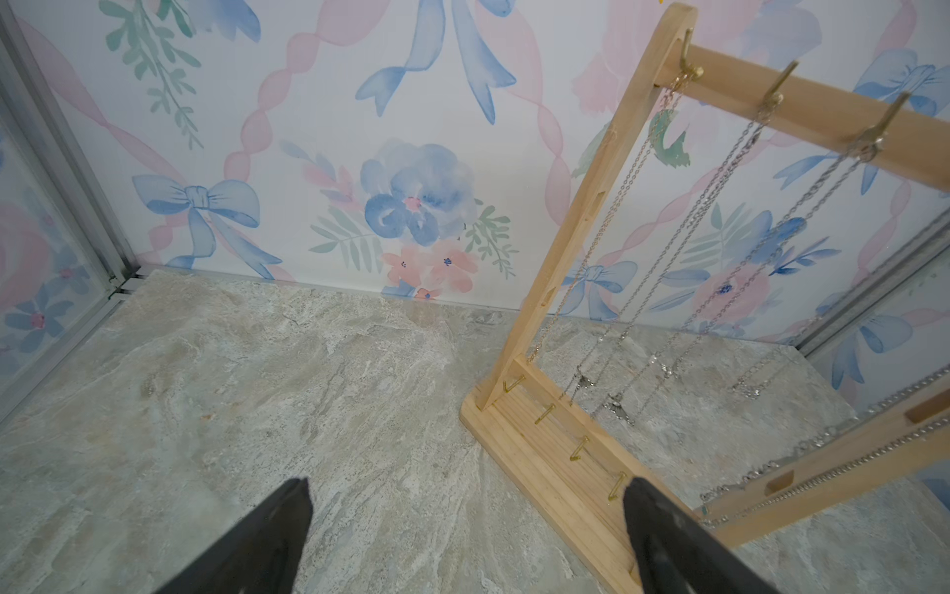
Q: With the camera turning leftward, would whatever is at the centre of the current view leave the shot earlier or later than the gold hook at <773, 95>?
A: later
Q: What sign is the gold hook at <773, 95>'s horizontal offset from centre if leftward counts as positive, positive or negative?
A: negative
